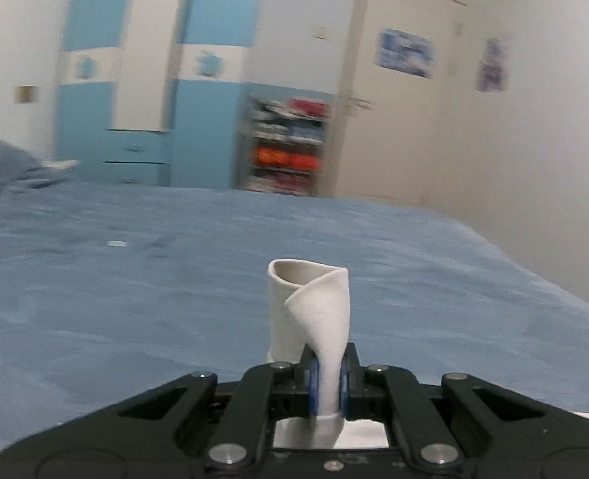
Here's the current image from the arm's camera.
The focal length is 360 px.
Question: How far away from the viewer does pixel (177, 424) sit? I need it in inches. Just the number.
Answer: 2.7

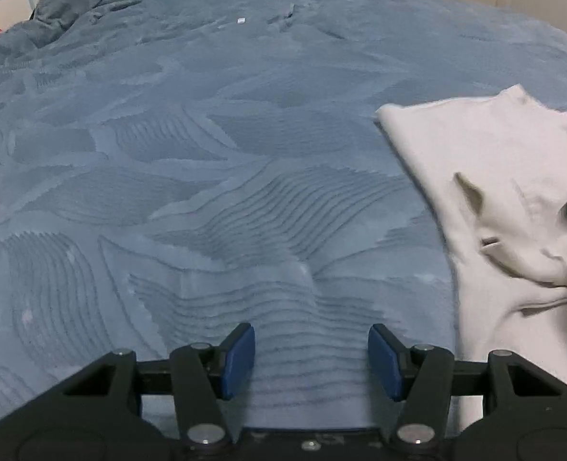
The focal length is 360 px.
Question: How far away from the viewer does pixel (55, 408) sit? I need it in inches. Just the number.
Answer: 2.3

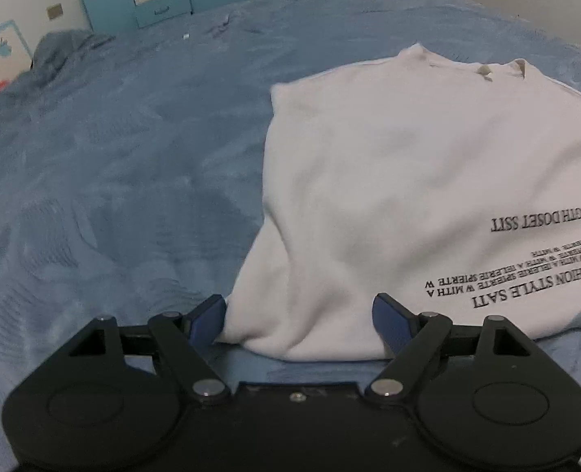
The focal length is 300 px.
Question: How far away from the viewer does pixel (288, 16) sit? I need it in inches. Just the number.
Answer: 24.9

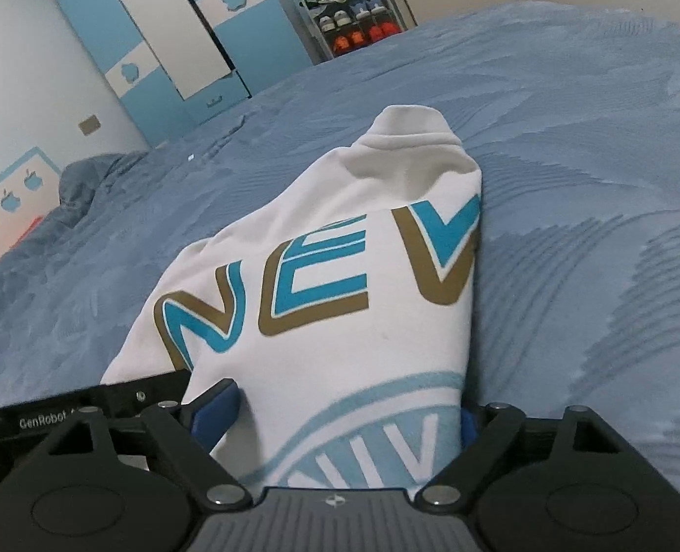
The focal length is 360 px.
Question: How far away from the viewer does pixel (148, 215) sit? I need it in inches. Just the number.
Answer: 21.2

